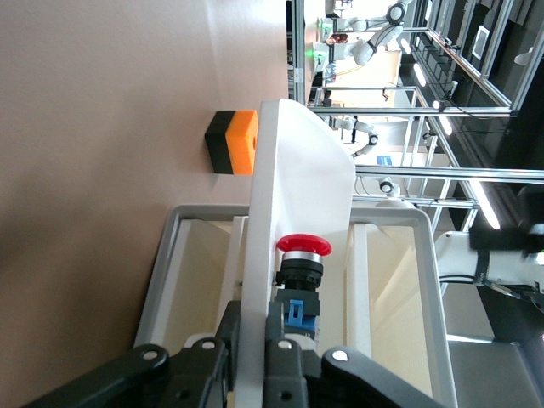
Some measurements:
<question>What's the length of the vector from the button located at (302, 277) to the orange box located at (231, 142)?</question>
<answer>roughly 12.3 inches</answer>
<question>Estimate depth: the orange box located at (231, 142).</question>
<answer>19.1 inches.</answer>
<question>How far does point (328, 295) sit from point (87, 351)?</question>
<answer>I get 8.5 inches.</answer>
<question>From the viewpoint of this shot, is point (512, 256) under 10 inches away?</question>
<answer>no</answer>
